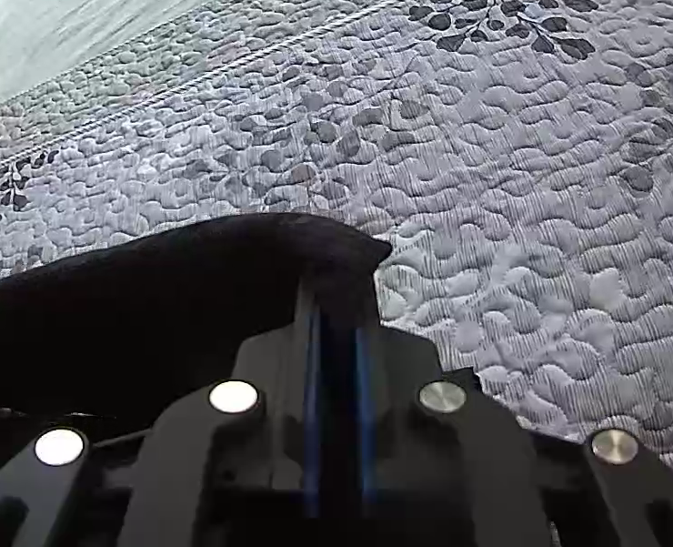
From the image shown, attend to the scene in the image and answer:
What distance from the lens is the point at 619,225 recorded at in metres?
0.316

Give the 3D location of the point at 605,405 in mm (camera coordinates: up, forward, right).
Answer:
(-78, 276, 144)

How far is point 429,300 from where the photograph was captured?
0.340 meters

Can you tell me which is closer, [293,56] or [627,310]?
[627,310]

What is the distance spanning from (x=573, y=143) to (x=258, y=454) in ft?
1.135

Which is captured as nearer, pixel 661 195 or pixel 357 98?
pixel 661 195

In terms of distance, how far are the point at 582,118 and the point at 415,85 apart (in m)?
0.141

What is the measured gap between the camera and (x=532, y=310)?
314 millimetres

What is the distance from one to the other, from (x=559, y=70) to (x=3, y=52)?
3.011 ft

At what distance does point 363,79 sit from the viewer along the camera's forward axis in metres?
0.454

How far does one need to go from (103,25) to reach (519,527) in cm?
85.1

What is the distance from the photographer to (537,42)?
1.325 feet

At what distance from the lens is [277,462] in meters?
0.077

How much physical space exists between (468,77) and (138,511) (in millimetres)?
419

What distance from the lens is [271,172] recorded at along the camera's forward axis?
43.9 centimetres

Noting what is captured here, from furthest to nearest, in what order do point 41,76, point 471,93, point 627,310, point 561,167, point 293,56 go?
point 41,76
point 293,56
point 471,93
point 561,167
point 627,310

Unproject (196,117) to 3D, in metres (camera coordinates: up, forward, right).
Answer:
(0.147, 0.514, -0.136)

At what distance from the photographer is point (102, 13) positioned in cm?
74.1

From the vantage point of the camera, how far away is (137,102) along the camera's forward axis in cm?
56.9

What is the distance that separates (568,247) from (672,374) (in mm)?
103

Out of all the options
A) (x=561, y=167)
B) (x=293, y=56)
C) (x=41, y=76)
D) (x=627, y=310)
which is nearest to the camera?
(x=627, y=310)

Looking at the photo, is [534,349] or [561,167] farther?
[561,167]

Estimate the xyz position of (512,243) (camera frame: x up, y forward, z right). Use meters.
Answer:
(0.016, 0.338, 0.110)
